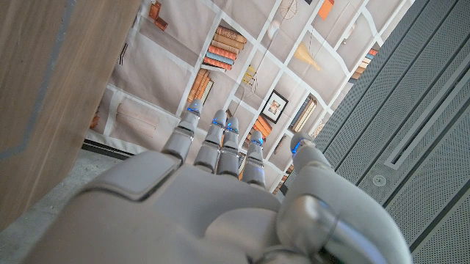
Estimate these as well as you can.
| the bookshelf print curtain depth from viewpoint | 23 in |
